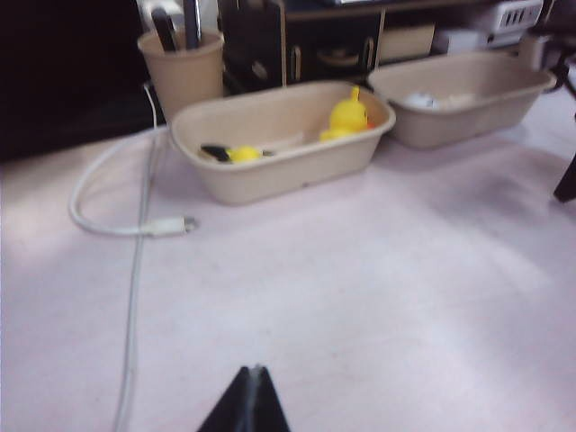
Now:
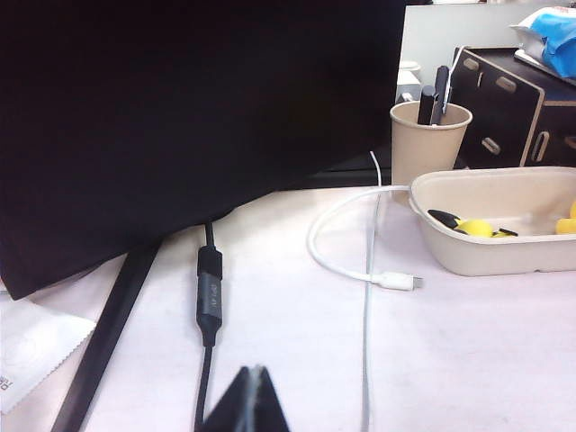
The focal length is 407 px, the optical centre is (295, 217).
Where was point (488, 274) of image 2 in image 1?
[261, 199]
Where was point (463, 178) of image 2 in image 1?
[227, 106]
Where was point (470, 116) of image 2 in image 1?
[222, 40]
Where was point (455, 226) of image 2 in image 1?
[226, 158]
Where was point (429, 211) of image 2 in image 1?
[202, 147]
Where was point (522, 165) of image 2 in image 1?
[284, 85]
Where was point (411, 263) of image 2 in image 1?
[188, 204]
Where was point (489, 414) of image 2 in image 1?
[253, 332]
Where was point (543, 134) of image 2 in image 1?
[294, 52]
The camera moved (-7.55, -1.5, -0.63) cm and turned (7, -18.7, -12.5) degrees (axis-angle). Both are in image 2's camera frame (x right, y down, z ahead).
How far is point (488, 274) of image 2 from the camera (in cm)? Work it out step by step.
In image 1: (261, 199)
Lens distortion: small
Corrected for the turn = (261, 199) rotated by (-7, 18.7, 12.5) degrees = (394, 257)
Parallax in x = 394 − 488 = -94 px
Pixels from centre = 394 − 295 = 99 px
Depth = (focal length × move right − pixels from centre × move ahead) / parallax = (407 × (-7.55) − 99 × (-0.63)) / (-94) = (-3072.85 − (-62.37)) / (-94) = -3010.48 / (-94) = 32.0 cm
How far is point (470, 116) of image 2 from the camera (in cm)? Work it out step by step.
In image 1: (222, 40)
Lens distortion: small
Corrected for the turn = (222, 40) rotated by (-7, 18.7, 12.5) degrees = (389, 98)
Parallax in x = 389 − 470 = -81 px
Pixels from centre = 389 − 295 = 94 px
Depth = (focal length × move right − pixels from centre × move ahead) / parallax = (407 × (-7.55) − 94 × (-0.63)) / (-81) = (-3072.85 − (-59.22)) / (-81) = -3013.63 / (-81) = 37.2 cm
